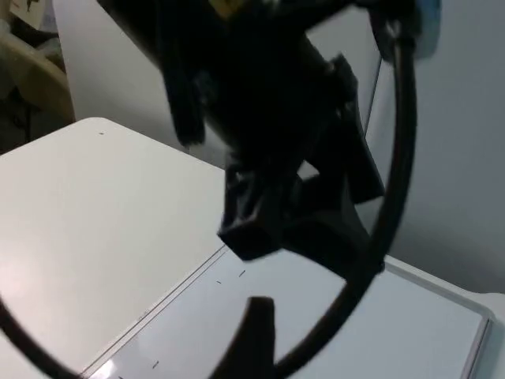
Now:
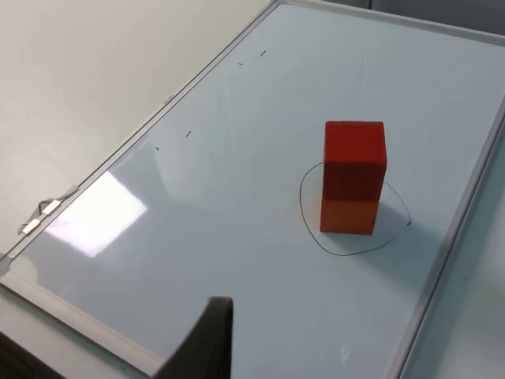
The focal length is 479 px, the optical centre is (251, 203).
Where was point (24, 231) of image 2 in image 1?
out of view
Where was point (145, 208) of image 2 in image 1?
out of view
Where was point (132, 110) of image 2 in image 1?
[105, 318]
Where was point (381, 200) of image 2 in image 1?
out of view
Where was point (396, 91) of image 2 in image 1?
[363, 342]
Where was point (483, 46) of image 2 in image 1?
[446, 303]
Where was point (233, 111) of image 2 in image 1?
[204, 338]
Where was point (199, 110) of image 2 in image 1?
[171, 330]
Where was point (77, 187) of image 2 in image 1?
out of view
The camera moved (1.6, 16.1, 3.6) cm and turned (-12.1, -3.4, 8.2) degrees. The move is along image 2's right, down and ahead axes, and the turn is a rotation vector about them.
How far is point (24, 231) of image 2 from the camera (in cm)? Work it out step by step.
Same point in image 1: out of view, so can't triangulate
Estimated depth ≈ 51.4 cm
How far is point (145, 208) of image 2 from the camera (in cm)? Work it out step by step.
Same point in image 1: out of view, so can't triangulate
Estimated depth ≈ 51.5 cm
